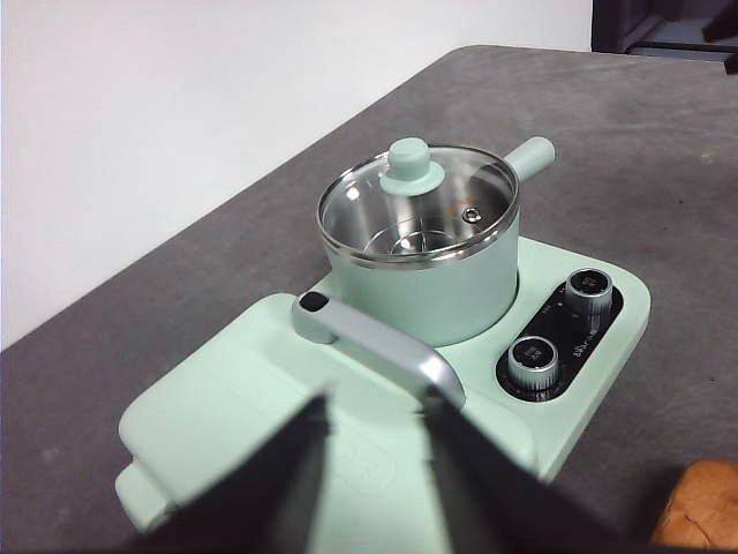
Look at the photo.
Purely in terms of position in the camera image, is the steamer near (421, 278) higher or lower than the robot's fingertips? higher
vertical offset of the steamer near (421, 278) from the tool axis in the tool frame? down: 0.056 m
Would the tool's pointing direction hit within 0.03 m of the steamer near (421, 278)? no
